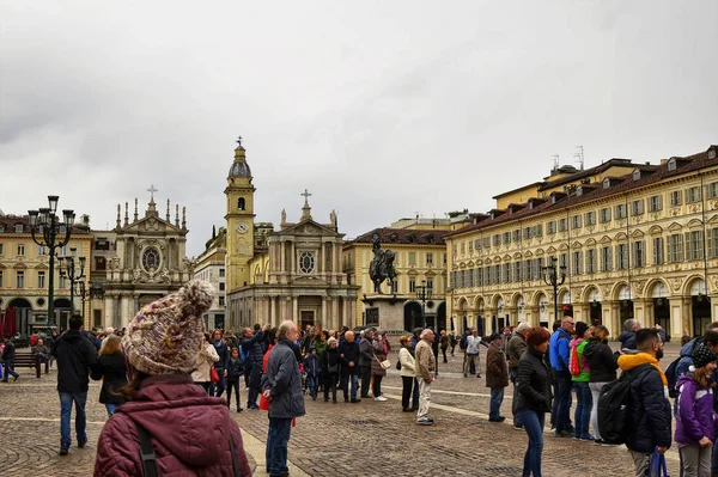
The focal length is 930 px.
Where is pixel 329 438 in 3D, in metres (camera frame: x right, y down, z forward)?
(-0.47, 3.22, 14.99)

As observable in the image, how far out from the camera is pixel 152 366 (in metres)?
3.40

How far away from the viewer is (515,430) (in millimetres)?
15727

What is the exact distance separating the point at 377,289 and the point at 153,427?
49.8 metres

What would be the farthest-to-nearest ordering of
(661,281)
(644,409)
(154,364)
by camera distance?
(661,281) > (644,409) > (154,364)

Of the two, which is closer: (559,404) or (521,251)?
(559,404)

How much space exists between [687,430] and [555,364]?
24.0 ft

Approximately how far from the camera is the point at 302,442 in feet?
47.3

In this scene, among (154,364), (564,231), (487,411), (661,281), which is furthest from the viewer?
(564,231)

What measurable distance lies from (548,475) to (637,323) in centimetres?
328

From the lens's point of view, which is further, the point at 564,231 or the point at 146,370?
the point at 564,231

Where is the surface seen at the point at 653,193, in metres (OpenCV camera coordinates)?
(19.19, -2.96, 60.47)

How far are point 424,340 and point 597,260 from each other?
167ft

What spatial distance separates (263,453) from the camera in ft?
43.6

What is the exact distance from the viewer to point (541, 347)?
10.4 m

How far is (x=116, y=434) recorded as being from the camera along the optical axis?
3.13 meters

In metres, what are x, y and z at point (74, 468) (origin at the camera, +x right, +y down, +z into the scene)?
(-3.59, 2.90, 11.73)

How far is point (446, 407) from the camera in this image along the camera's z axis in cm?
2045

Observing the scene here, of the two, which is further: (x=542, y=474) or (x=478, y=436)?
(x=478, y=436)

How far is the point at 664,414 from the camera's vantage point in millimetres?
7891

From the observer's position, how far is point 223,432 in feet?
10.8

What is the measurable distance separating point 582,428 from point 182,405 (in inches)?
488

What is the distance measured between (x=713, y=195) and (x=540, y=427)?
48.9m
